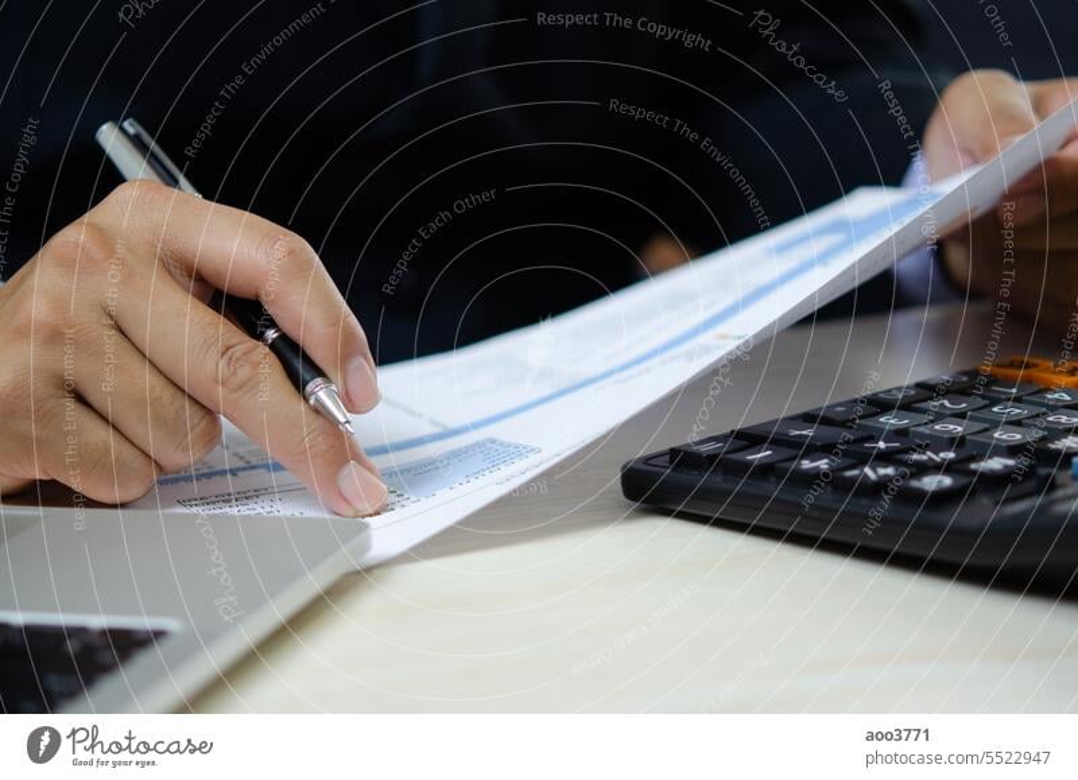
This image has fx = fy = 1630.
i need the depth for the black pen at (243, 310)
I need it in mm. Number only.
515

